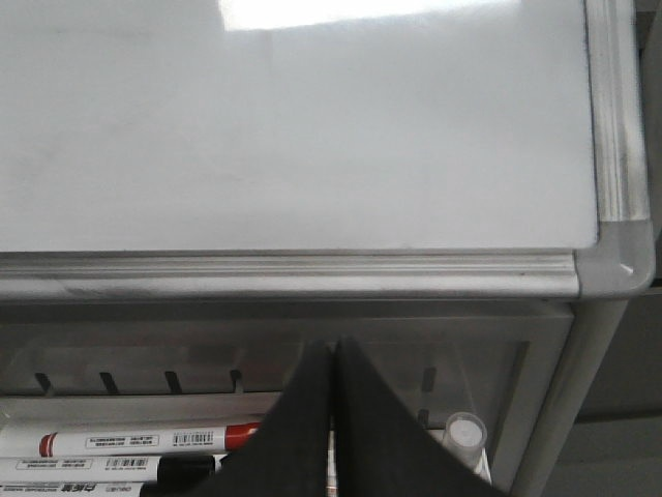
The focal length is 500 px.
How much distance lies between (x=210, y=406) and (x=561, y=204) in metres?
0.239

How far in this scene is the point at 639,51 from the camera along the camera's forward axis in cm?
21.4

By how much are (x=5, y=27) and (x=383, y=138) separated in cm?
16.8

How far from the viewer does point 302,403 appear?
8.5cm

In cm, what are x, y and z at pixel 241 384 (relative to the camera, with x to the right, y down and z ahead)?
(-5.9, 9.2, 31.9)

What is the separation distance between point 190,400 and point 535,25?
0.282 m

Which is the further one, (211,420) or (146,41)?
(211,420)

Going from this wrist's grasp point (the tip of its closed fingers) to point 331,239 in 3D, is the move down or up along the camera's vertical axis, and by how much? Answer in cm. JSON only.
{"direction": "up", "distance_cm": 3.1}

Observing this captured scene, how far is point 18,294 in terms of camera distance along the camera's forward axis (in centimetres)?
20.5

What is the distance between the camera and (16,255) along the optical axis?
0.209 metres

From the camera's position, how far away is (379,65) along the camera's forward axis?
0.214 metres

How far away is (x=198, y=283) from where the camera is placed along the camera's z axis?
0.676ft

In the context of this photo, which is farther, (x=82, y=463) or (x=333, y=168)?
(x=82, y=463)

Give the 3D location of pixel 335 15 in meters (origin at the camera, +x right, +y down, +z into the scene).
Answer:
(0.000, -0.094, 0.216)

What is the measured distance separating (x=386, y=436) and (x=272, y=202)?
0.146 m

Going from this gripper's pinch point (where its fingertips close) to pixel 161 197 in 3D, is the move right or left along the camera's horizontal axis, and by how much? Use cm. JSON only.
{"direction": "left", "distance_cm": 7.3}

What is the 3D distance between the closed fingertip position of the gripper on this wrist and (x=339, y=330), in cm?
14.5

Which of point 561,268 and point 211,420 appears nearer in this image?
point 561,268

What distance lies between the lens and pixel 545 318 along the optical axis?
0.246m

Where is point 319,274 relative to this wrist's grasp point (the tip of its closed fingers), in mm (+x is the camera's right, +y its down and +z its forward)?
(-7, -17, 91)

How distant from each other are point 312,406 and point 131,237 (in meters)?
0.151

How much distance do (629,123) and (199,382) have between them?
269 mm

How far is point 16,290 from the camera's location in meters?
0.205

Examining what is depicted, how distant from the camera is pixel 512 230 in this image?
20.8 cm

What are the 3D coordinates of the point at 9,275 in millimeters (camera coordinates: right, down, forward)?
(-131, 15, 206)
